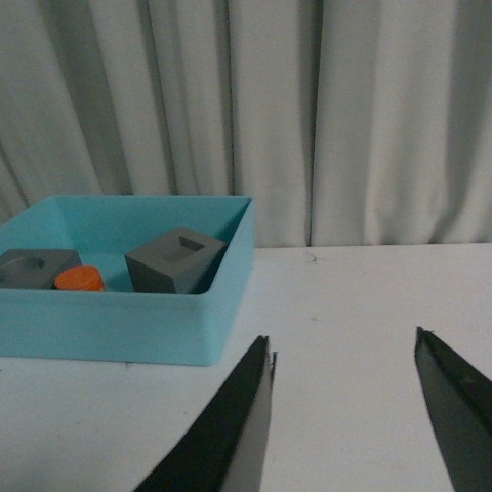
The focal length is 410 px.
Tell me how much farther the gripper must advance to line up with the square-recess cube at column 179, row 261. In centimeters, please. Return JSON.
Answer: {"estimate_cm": 32.9}
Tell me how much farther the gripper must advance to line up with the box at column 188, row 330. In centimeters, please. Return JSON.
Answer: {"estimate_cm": 24.0}
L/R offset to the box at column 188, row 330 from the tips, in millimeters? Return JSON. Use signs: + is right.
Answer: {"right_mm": -115}
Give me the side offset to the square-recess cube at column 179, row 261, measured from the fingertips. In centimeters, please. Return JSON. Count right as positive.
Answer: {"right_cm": -14.1}
